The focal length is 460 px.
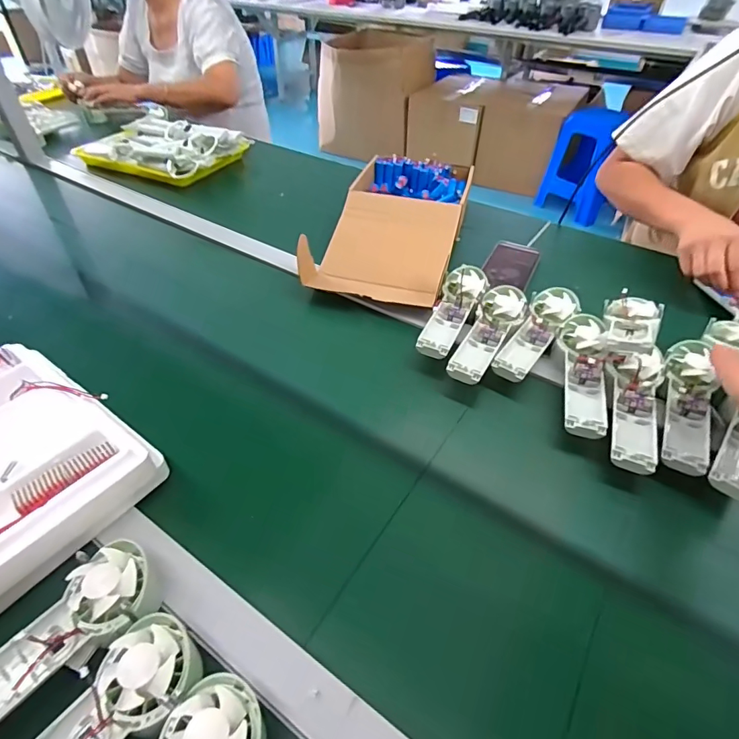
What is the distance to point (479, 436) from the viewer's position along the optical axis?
532mm

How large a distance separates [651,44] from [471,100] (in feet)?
2.747

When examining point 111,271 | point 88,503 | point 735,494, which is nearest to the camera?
point 88,503

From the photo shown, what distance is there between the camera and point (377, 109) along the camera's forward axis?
255.9 cm

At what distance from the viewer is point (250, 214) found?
120.6 centimetres

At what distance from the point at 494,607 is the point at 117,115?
4.879ft

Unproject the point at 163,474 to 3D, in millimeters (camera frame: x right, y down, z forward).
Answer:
(-204, 104, 451)

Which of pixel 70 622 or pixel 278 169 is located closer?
pixel 70 622

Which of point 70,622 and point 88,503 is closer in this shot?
point 70,622

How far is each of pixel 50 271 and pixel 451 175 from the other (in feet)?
3.409

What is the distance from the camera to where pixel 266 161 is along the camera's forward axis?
1.128 metres

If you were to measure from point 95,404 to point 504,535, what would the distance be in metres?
0.449

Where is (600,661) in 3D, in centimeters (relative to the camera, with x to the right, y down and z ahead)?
(21.6, 27.3, 42.5)

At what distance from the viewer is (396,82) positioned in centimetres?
244.9

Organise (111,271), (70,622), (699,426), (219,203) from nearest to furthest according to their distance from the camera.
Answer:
1. (70,622)
2. (699,426)
3. (219,203)
4. (111,271)

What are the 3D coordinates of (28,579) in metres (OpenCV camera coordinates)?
(-0.278, 0.171, 0.371)

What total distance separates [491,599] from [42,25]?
7.463ft

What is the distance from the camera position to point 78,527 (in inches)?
15.11

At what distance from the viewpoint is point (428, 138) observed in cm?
250.6

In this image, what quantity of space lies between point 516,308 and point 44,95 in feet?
5.095

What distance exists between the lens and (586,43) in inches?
86.17

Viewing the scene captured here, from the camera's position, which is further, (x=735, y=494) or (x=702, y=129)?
(x=702, y=129)

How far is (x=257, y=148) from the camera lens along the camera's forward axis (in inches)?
43.31
